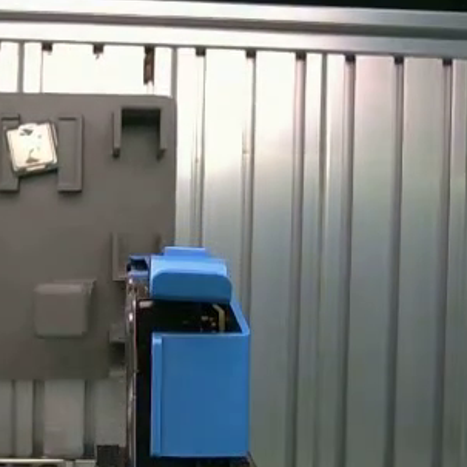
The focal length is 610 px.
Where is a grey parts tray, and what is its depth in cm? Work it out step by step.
Location: (14, 255)
Opposite edges: (35, 377), (39, 94)
Size in the image = sqrt((39 - 35)**2 + (377 - 94)**2) = 283 px
Physical size ~ 21.7 cm
Depth = focal length * physical size / size in the image = 610 * 21.7 / 283 = 46.8 cm
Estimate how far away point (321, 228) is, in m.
0.483
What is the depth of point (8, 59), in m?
0.472
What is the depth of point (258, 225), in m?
0.481
